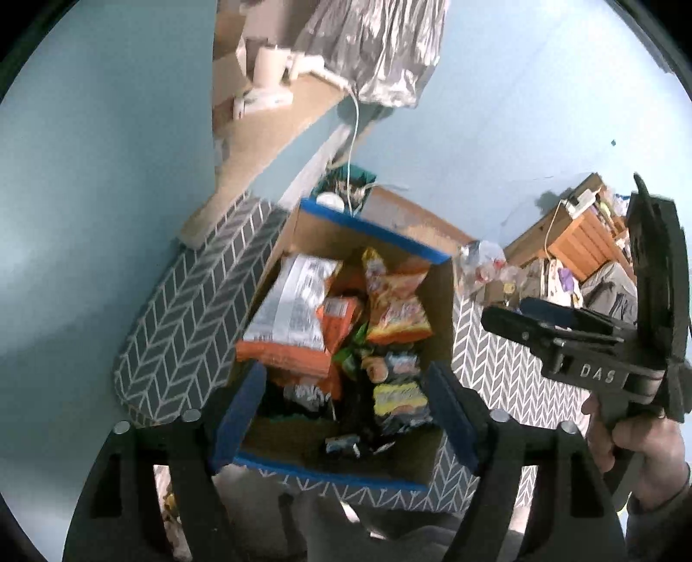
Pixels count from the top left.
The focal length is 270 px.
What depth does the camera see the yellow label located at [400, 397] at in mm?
238 millimetres

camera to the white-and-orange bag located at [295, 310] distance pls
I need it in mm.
229 millimetres

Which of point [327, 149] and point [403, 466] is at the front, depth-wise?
point [403, 466]

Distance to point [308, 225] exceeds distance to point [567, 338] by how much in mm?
252 millimetres

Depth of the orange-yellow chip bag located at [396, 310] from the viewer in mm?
281 millimetres

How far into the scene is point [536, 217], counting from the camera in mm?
1168 millimetres

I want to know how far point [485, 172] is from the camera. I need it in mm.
1111 millimetres

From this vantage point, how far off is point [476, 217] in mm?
1365 millimetres

